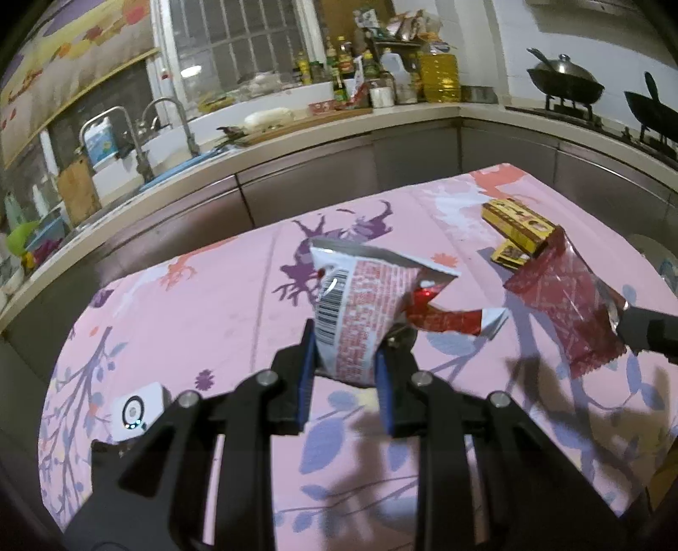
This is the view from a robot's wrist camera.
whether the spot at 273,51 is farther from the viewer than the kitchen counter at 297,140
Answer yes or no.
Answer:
yes
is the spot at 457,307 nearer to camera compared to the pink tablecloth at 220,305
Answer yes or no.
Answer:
yes
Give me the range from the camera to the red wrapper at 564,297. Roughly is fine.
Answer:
10 cm
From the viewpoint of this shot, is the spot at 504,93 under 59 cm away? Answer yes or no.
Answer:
no
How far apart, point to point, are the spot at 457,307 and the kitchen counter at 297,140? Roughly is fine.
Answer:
52 cm
